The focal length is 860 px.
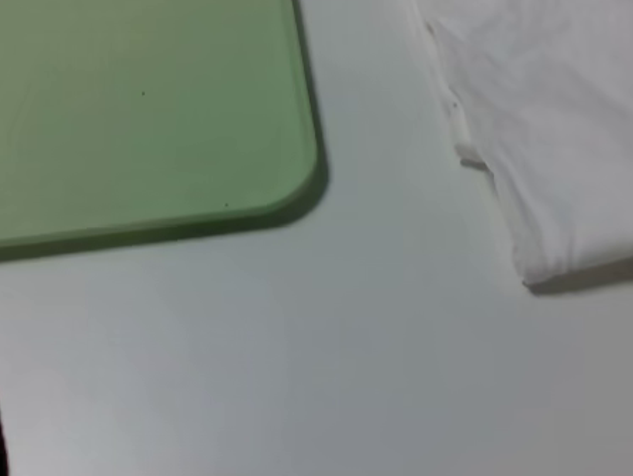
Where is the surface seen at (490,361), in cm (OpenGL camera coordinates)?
(7.4, -5.3, -37.4)

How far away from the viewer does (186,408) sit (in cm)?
36.4

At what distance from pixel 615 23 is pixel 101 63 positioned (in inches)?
10.93

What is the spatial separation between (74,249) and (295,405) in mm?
128

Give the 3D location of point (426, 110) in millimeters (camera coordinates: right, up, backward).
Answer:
(57, 66, -442)

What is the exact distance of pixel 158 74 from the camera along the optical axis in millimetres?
452

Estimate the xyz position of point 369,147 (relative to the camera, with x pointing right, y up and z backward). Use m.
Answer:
(0.027, 0.045, -0.430)

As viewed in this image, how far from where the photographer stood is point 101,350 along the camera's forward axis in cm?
37.7

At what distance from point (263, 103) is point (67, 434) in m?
0.186

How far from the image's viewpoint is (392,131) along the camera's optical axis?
435mm

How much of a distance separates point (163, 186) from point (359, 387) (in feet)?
0.445

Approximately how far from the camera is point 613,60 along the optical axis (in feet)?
1.494

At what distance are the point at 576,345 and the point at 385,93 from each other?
0.160 m

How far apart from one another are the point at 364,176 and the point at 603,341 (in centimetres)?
13.2

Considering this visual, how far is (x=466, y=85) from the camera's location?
0.448 m

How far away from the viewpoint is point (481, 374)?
1.216 feet

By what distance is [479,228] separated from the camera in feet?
1.332

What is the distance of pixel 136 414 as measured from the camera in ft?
1.190
